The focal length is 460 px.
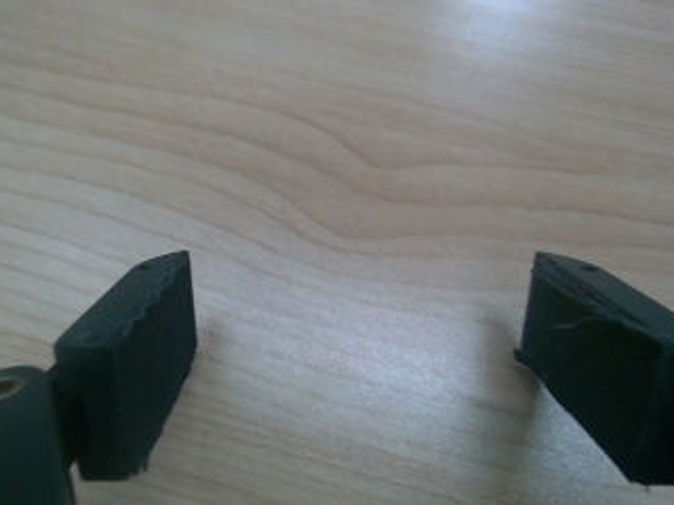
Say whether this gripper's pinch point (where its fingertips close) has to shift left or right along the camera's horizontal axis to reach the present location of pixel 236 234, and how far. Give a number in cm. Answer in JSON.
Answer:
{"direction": "left", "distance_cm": 3.1}

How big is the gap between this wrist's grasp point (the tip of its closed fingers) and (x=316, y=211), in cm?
2.4

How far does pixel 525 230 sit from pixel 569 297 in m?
0.05

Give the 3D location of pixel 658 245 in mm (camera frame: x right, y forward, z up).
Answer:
(83, 121, 2)

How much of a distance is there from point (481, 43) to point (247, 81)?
0.264 ft

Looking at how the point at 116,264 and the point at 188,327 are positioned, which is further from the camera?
the point at 116,264

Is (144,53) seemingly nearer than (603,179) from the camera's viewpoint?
No

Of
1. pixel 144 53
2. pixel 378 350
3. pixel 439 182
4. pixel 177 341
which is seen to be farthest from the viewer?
pixel 144 53

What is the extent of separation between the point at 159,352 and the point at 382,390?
0.164ft

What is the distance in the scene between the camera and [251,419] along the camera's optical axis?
0.320ft

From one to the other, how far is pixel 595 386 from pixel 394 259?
54 mm

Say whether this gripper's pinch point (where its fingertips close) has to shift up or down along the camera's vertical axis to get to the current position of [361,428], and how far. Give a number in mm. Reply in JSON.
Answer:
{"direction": "down", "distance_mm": 29}

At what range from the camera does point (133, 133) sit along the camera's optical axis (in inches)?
5.29

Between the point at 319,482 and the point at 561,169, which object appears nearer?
the point at 319,482

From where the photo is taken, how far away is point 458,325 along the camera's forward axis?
0.11 metres

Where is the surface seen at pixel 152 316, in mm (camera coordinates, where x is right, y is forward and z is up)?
(-29, 71, -10)

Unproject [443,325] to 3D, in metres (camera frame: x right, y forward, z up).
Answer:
(0.025, 0.109, -0.017)

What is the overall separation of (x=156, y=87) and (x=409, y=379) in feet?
0.39

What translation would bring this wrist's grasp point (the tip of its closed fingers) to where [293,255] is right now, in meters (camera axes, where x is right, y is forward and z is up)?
(-0.015, 0.004, 0.008)

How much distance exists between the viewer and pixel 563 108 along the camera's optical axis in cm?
14.4

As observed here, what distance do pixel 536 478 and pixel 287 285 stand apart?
68mm

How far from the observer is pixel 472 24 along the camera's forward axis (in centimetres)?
16.2

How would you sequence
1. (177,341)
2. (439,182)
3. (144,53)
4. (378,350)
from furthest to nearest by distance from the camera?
(144,53) > (439,182) > (378,350) > (177,341)

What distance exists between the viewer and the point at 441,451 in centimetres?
9.6

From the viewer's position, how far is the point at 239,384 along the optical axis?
101 millimetres

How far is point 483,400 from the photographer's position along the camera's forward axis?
101mm

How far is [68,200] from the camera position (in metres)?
0.12
